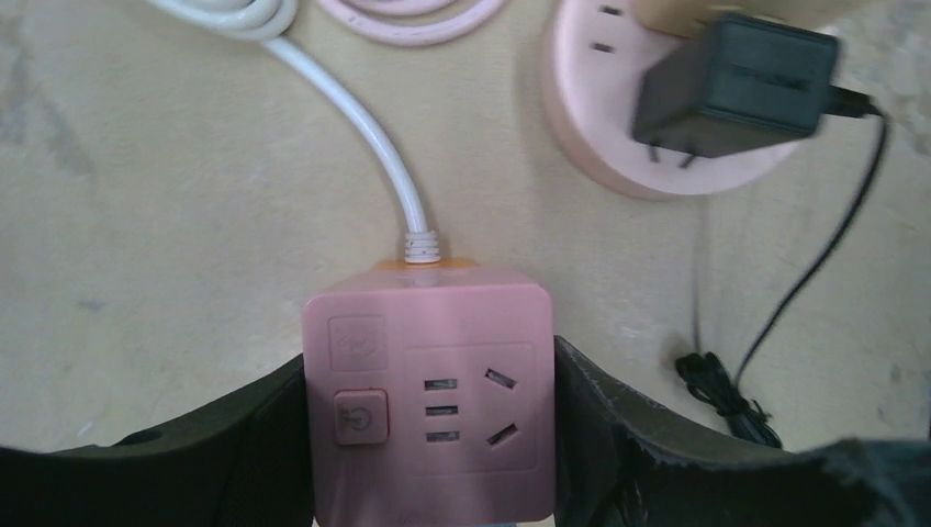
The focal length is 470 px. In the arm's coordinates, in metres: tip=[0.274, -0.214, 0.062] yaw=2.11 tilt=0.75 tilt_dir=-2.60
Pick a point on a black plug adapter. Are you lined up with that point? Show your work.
Black plug adapter: pixel (735, 92)
Where the gripper would land if lowered vertically: (447, 344)
Error right in the image ≈ 0.074 m
Error up in the image ≈ 0.071 m
Image right, in the arm's axes = (cos(yaw), sin(yaw)) = (cos(2.11), sin(2.11)) = (-0.513, 0.858)
Image up, in the arm's axes = (-sin(yaw), cos(yaw)) = (-0.858, -0.513)
Move = error right × image right + error up × image up = 0.074 × (-0.513, 0.858) + 0.071 × (-0.858, -0.513) = (-0.099, 0.027) m
New position = tip + move = (0.274, -0.214) + (-0.099, 0.027) = (0.175, -0.187) m
Distance to move = √((-0.099)² + 0.027²) = 0.103 m
Lined up (within 0.02 m)? 0.103 ≥ 0.02, so no
